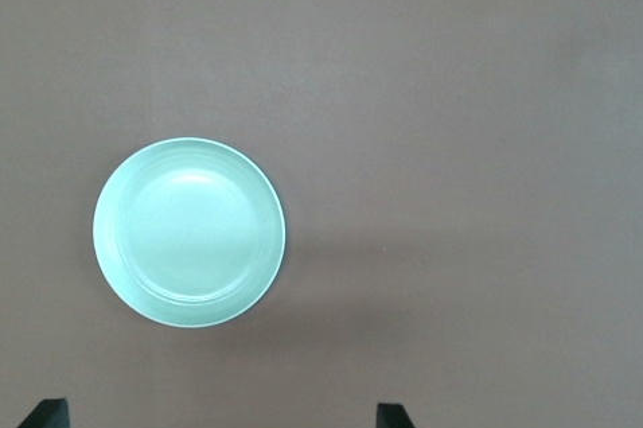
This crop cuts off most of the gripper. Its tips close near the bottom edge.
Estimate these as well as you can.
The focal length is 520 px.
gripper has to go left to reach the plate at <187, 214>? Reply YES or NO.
YES

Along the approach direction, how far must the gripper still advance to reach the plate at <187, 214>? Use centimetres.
40.0

